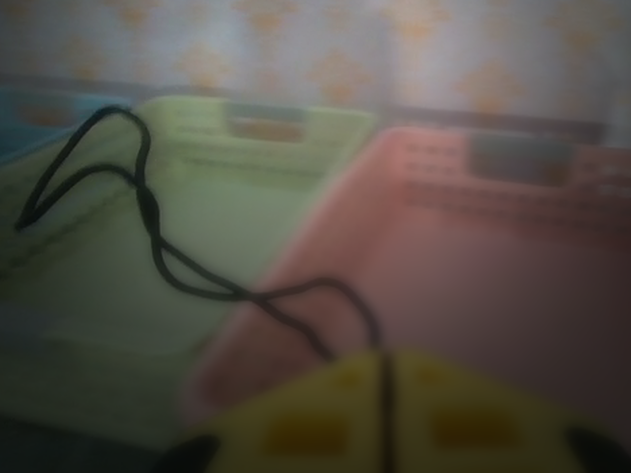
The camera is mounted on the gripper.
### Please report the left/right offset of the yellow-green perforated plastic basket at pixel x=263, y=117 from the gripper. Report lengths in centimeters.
10.9 cm to the left

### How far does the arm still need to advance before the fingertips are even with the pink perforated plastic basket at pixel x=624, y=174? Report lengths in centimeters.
27.4 cm

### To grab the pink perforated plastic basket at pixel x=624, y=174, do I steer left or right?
Right

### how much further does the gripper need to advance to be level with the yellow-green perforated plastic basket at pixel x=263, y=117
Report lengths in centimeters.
37.1 cm

